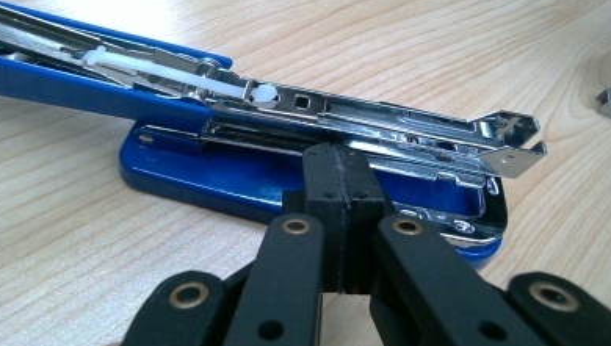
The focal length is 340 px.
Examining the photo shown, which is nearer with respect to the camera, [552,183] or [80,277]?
[80,277]

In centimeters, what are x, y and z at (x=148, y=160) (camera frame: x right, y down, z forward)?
(-5.1, -0.4, 10.9)

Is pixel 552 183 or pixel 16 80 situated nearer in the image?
pixel 16 80

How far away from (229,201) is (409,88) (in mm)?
109

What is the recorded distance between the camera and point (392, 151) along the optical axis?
10.6cm

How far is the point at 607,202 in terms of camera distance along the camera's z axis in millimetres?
149

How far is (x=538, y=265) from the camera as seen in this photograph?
126 millimetres

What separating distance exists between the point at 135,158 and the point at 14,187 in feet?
0.131

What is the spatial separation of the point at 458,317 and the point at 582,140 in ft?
0.561

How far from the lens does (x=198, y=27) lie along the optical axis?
0.166m

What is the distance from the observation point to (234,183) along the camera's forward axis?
11.0cm

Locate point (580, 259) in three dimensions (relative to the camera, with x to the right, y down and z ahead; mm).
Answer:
(104, 33, 131)

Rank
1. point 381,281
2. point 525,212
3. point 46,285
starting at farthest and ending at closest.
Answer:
point 525,212 > point 46,285 > point 381,281

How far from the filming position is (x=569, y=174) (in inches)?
6.09

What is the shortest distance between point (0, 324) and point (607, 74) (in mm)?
304

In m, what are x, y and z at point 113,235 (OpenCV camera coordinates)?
(-0.060, 0.020, 0.105)

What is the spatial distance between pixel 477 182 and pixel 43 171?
146 mm

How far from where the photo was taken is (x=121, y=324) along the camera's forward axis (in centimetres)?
9.2

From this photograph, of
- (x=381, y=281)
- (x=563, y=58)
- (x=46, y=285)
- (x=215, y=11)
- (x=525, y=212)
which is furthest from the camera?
(x=563, y=58)

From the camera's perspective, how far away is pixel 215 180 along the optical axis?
11.0 cm

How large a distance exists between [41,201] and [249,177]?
67mm

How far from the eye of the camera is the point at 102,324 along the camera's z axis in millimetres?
91
